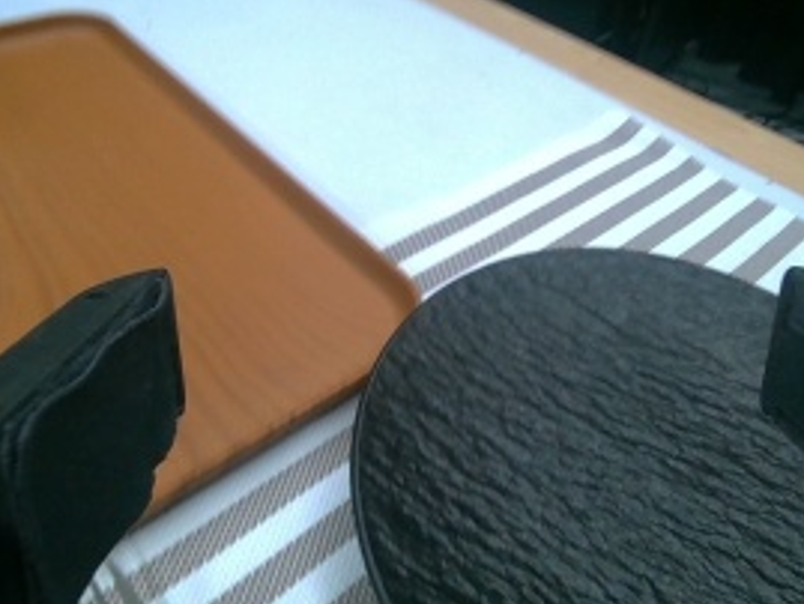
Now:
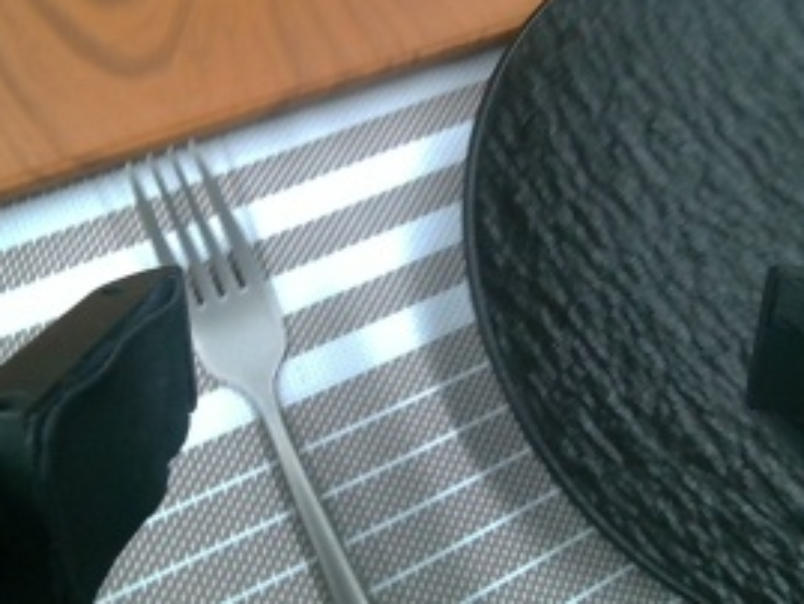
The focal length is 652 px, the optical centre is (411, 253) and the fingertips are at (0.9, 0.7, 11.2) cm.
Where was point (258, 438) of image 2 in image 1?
out of view
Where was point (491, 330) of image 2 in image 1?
out of view
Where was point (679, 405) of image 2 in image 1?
out of view
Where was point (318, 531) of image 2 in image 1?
out of view
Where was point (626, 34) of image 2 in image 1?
[457, 352]
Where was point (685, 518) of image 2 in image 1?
out of view
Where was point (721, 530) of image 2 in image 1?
out of view
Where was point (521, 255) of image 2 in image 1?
[422, 561]
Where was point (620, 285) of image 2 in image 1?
[522, 563]
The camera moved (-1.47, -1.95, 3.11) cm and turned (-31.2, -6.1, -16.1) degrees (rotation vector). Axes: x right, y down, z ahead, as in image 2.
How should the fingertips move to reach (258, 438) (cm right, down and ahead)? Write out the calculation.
Same point in image 1: out of view, so can't triangulate
Estimated depth ≈ 16.8 cm
Right of the camera = (x - centre x) * depth / focal length = (258 - 411) * 16.8 / 652 = -3.9 cm
Down from the camera = (y - centre y) * depth / focal length = (438 - 253) * 16.8 / 652 = 4.8 cm
From the fingertips = (right, down, depth) - fingertips = (-3.9, 4.8, 16.8) - (0.9, 0.7, 11.2) = (-4.8, 4.1, 5.6) cm
Between the fingers? no
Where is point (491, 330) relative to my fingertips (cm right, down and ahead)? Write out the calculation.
Same point in image 1: out of view, so can't triangulate
Estimated depth ≈ 16.1 cm
Right of the camera = (x - centre x) * depth / focal length = (491 - 411) * 16.1 / 652 = 2.0 cm
Down from the camera = (y - centre y) * depth / focal length = (330 - 253) * 16.1 / 652 = 1.9 cm
From the fingertips = (right, down, depth) - fingertips = (2.0, 1.9, 16.1) - (0.9, 0.7, 11.2) = (1.1, 1.2, 4.9) cm
Between the fingers? no
